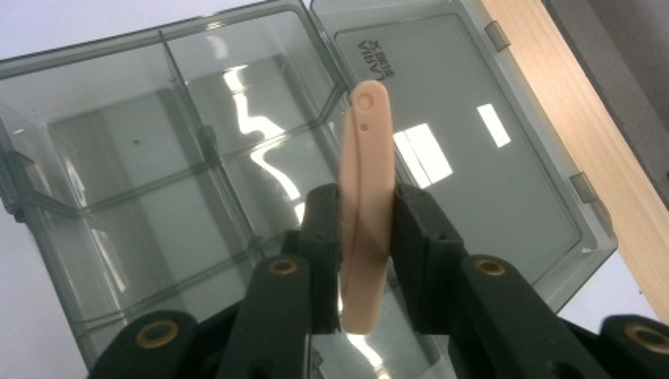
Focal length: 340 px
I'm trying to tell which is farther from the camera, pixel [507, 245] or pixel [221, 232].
pixel [507, 245]
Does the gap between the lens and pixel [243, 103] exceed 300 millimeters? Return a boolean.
false
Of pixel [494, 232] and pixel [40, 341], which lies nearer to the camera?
pixel [40, 341]
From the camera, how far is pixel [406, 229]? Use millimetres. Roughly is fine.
81
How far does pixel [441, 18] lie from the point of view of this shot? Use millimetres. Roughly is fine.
222
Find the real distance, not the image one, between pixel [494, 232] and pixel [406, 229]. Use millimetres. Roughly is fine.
139
